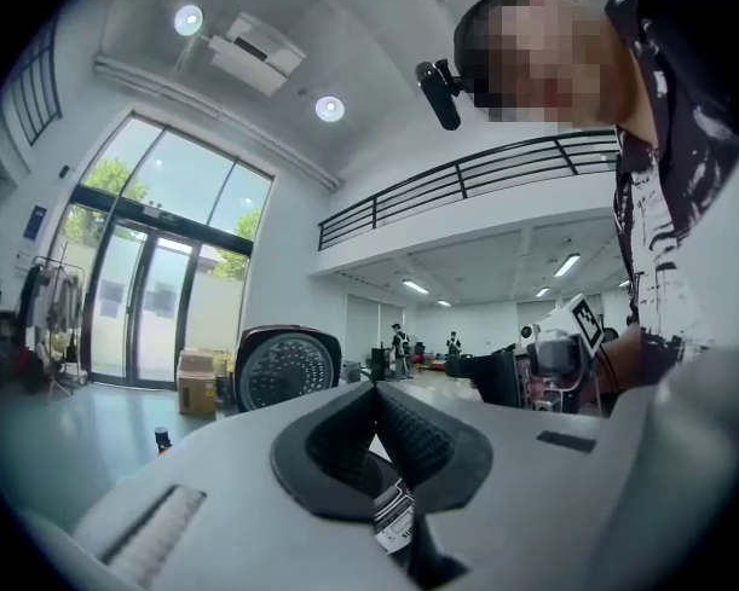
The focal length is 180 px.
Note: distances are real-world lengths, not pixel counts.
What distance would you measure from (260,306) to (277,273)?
0.72 m

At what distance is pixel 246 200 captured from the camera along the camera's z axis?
10.118 ft

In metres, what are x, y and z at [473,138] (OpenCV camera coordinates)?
(1.721, -2.605, 2.218)

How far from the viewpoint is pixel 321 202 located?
13.939 ft

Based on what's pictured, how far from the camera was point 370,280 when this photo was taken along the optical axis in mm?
5038

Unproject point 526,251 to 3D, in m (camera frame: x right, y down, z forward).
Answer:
(2.495, -0.687, 2.341)

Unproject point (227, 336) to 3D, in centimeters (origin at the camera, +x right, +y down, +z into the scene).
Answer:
(-249.6, 73.3, 273.6)

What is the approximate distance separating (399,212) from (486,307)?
5353 mm

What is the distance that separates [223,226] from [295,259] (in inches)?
61.62

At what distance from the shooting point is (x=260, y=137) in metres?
2.68

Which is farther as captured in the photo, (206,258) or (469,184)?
(206,258)

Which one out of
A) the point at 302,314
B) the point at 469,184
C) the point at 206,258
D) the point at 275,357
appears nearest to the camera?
the point at 275,357

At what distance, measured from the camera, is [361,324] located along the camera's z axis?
205.57 inches

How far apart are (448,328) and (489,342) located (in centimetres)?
164.3

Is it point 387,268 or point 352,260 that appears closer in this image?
point 352,260

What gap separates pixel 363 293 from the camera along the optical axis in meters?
5.28

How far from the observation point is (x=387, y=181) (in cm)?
323.3

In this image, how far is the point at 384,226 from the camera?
2.81 metres

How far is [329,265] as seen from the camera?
3530 millimetres

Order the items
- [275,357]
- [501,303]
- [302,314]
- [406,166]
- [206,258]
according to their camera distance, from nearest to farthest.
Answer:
[275,357] < [206,258] < [406,166] < [302,314] < [501,303]

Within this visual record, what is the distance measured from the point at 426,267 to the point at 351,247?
1.67m

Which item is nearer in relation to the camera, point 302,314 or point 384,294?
point 302,314

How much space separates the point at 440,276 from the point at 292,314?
11.291ft
